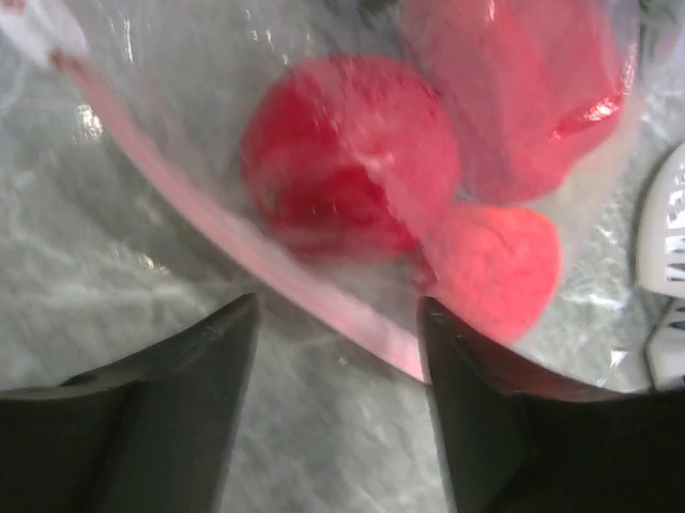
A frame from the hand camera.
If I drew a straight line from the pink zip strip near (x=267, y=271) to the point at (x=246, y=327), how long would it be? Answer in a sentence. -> The direct distance between the pink zip strip near (x=267, y=271) and the point at (x=246, y=327) works out to 3.6cm.
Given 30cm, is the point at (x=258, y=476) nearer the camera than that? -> yep
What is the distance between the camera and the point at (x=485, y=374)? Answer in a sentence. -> The point at (x=485, y=374) lies at roughly 8.1cm from the camera.
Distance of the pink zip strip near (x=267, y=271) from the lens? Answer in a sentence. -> The camera's distance to the pink zip strip near (x=267, y=271) comes out to 17.1cm.
